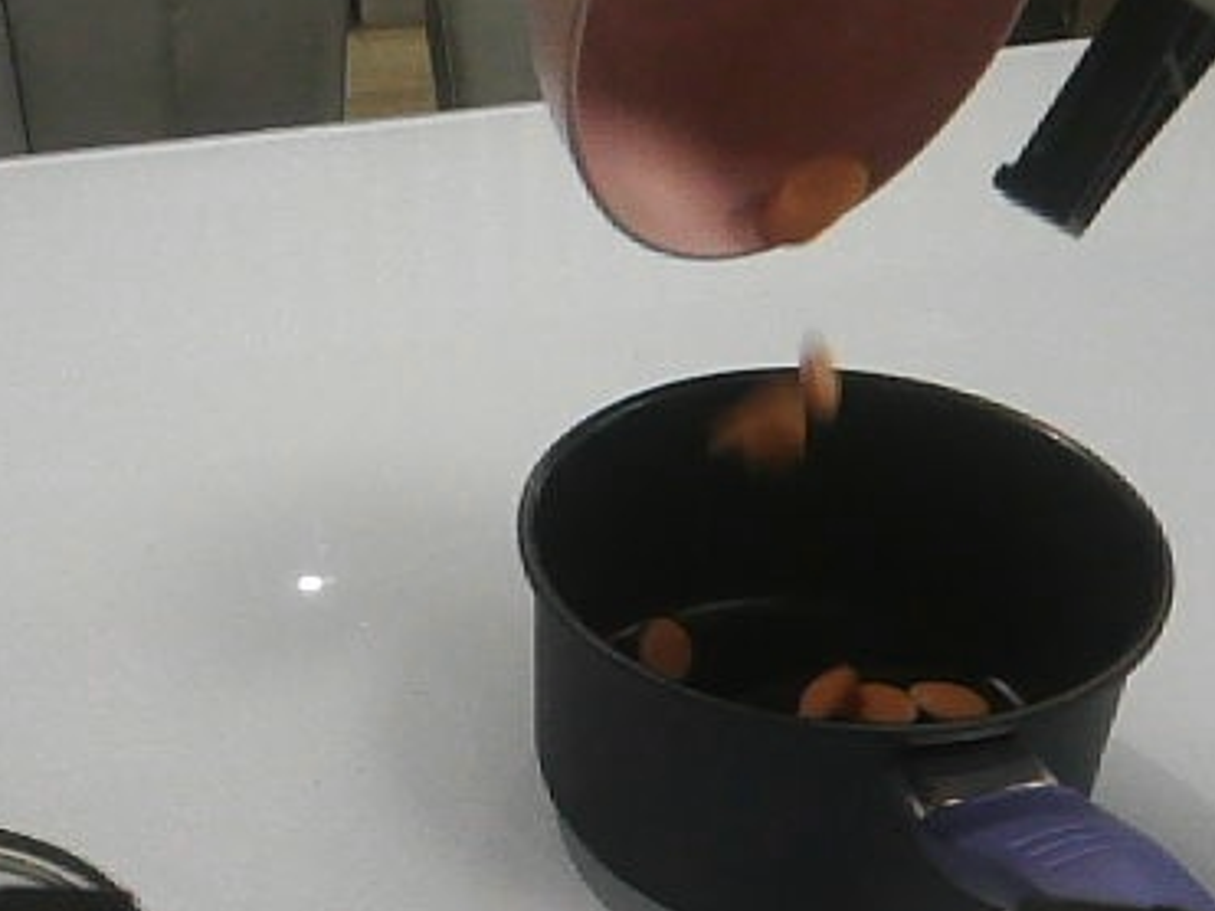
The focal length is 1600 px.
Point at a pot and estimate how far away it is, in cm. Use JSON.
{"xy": [948, 539], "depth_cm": 48.0}
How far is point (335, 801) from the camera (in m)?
0.462
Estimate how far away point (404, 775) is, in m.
0.470
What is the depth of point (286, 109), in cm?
121.5
